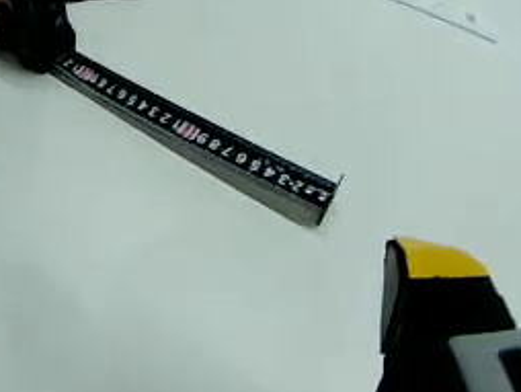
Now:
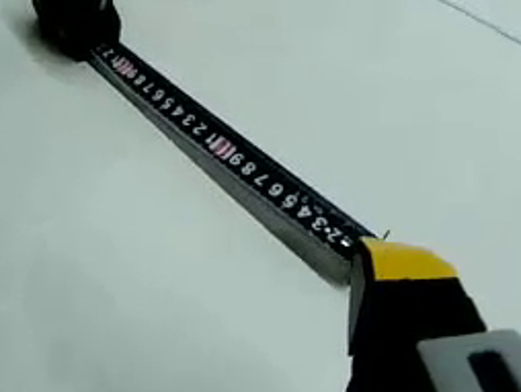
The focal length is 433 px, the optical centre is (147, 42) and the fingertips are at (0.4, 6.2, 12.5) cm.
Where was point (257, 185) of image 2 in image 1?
[225, 157]
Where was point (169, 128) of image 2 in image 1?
[137, 120]
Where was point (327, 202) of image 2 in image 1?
[286, 161]
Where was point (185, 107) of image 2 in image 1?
[149, 101]
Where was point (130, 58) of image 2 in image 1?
[89, 65]
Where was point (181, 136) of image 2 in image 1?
[150, 126]
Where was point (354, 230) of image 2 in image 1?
[313, 180]
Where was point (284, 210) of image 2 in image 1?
[252, 173]
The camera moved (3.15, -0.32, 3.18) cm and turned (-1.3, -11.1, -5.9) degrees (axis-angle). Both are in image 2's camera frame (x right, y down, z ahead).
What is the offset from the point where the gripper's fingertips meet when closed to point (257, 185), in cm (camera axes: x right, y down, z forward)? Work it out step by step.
Same point in image 1: (225, 157)
Lens distortion: too large to triangulate
Estimated depth ≈ 21.3 cm
Right of the camera ≈ 5.8 cm
Down from the camera ≈ 7.5 cm
From the fingertips = (right, down, depth) − fingertips = (5.8, 7.5, 21.3) − (0.4, 6.2, 12.5) = (5.4, 1.3, 8.8) cm
Would closing now pinch that exact spot? no
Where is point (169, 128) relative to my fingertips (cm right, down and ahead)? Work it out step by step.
Same point in image 1: (137, 120)
Lens distortion: small
Without the rotation = (137, 120) rotated by (1.3, 11.1, 5.9) degrees = (214, 114)
Parallax in x = 214 − 169 = 45 px
Pixels from centre = 214 − 147 = 67 px
Depth = (focal length × move right − pixels from centre × move ahead) / parallax = (433 × 3.15 − 67 × 3.18) / 45 = (1363.95 − 213.06) / 45 = 1150.89 / 45 = 25.6 cm
Right of the camera = (x − centre x) × depth / focal length = (169 − 147) × 25.6 / 433 = 1.3 cm
Down from the camera = (y − centre y) × depth / focal length = (128 − 42) × 25.6 / 433 = 5.1 cm
From the fingertips = (right, down, depth) − fingertips = (1.3, 5.1, 25.6) − (0.4, 6.2, 12.5) = (0.9, -1.1, 13.1) cm
Would closing now pinch that exact spot? no
